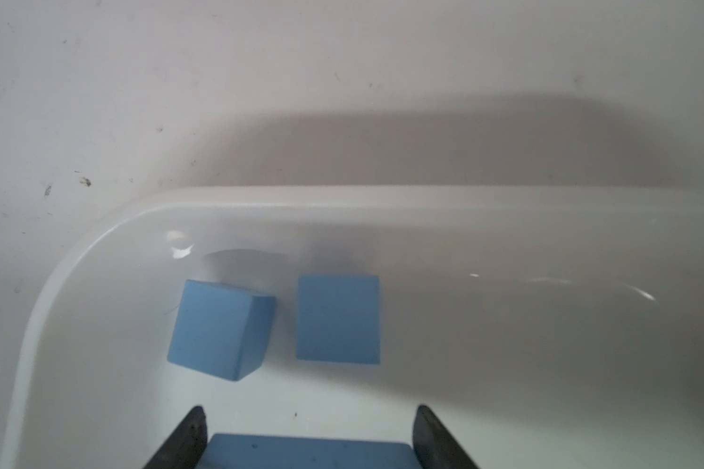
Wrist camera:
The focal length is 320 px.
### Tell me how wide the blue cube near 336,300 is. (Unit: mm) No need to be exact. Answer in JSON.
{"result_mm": 29}

